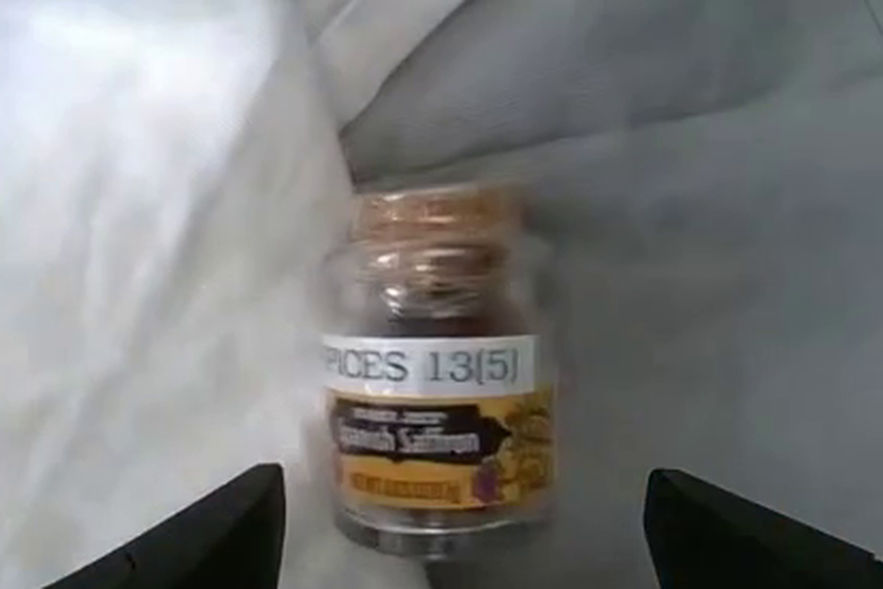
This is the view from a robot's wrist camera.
Horizontally in the image, the white printed label is, relative to the grey cloth at 779,148, to the left.
Vertical direction in the photo, the white printed label to the grey cloth at 779,148: up.
